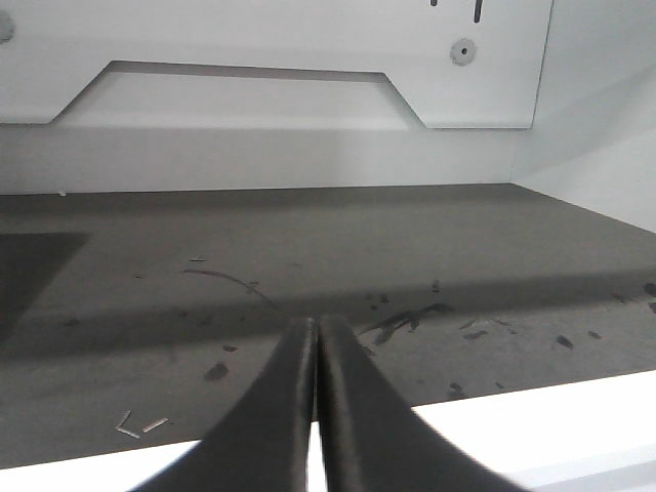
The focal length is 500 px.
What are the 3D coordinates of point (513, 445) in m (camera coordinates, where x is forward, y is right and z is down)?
(0.326, 0.125, 0.141)

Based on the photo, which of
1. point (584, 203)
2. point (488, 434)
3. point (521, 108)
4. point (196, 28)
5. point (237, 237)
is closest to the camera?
point (488, 434)

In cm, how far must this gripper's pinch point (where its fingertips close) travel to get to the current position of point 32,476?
25.2

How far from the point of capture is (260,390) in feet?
0.276

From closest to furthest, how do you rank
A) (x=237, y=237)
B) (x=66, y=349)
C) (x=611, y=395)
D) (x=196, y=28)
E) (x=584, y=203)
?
1. (x=611, y=395)
2. (x=66, y=349)
3. (x=237, y=237)
4. (x=196, y=28)
5. (x=584, y=203)

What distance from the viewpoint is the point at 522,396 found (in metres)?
0.371

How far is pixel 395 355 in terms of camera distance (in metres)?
0.455

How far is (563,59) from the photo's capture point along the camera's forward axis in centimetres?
104.9

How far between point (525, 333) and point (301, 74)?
0.663 m

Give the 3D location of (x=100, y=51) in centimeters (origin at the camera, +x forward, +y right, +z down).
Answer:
(85.5, -36.2, -28.9)

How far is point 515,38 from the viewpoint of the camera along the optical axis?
1065 millimetres

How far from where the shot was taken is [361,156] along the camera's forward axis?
1.070 meters

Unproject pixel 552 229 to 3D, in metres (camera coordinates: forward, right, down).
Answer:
(0.850, 0.393, 0.008)

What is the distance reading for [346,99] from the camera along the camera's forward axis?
1021 mm

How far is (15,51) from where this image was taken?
2.694 ft

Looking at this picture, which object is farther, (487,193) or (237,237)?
(487,193)

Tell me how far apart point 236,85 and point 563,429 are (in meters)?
0.794

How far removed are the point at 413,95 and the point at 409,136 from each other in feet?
0.289

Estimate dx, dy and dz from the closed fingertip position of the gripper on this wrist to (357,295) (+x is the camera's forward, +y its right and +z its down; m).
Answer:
(0.449, 0.045, 0.051)

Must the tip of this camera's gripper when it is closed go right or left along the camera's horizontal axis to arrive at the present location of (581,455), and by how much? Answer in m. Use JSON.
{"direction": "right", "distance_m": 0.169}

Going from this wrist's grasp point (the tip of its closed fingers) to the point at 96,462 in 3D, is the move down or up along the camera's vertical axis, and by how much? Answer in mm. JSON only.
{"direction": "down", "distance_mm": 107}

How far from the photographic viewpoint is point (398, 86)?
40.43 inches

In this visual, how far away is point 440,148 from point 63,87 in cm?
74.6

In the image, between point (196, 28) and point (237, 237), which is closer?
point (237, 237)

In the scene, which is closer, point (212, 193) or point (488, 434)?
point (488, 434)

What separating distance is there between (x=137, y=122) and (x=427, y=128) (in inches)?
23.15

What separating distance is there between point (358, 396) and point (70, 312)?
49.6 cm
